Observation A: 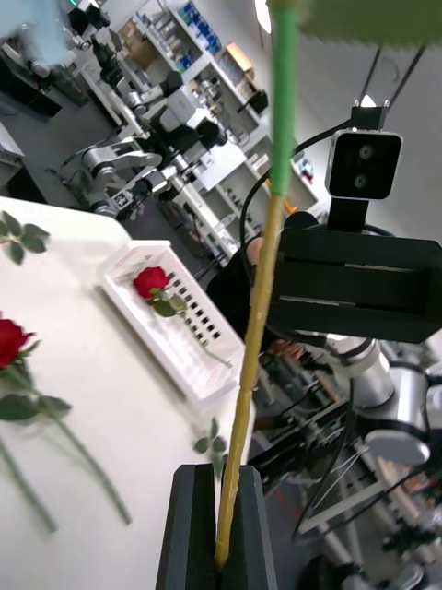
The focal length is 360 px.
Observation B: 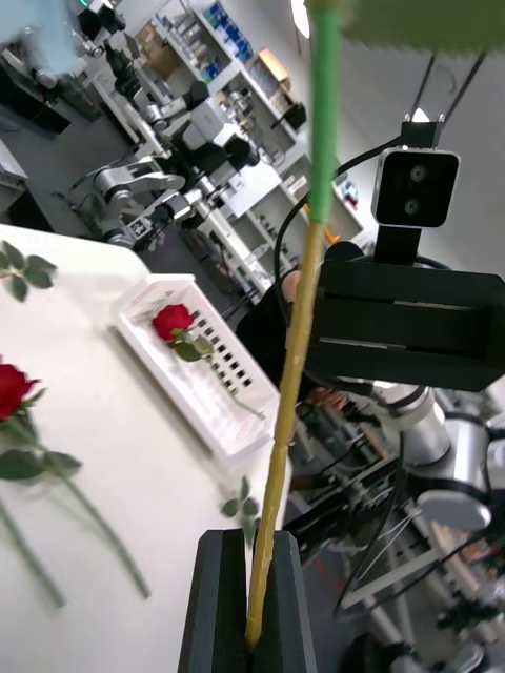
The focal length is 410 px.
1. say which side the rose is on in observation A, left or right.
left
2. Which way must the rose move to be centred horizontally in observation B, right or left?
right
